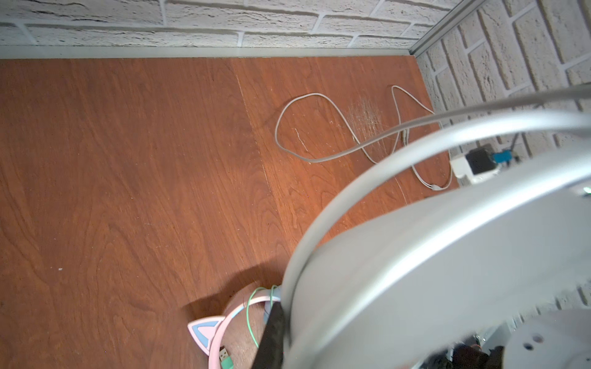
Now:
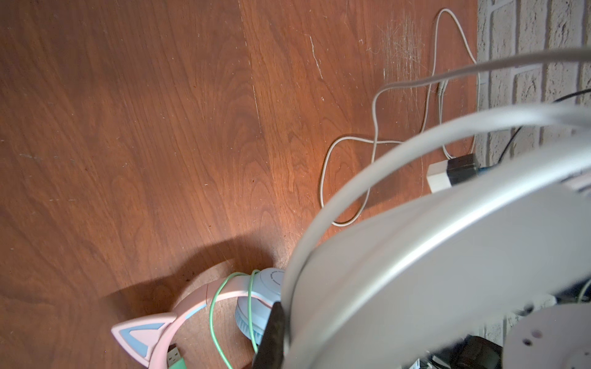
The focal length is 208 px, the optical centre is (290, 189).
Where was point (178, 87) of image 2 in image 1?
[220, 174]
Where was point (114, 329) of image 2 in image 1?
[189, 325]
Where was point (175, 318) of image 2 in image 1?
[225, 317]
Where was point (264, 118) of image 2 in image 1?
[271, 183]
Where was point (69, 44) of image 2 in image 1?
[168, 164]
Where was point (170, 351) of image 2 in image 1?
[221, 349]
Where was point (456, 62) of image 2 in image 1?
[414, 115]
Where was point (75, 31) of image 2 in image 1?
[171, 157]
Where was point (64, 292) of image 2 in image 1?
[160, 303]
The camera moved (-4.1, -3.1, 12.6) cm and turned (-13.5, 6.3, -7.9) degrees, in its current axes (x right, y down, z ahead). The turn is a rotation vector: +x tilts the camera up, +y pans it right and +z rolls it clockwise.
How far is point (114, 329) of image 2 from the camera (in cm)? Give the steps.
Match in image 1: (189, 325)
Lens distortion: small, but non-square pixels can throw off triangulation
Estimated depth ≈ 18.6 cm
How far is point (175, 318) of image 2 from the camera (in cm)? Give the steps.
Match in image 1: (225, 317)
Lens distortion: small, but non-square pixels can throw off triangulation
Estimated depth ≈ 20.1 cm
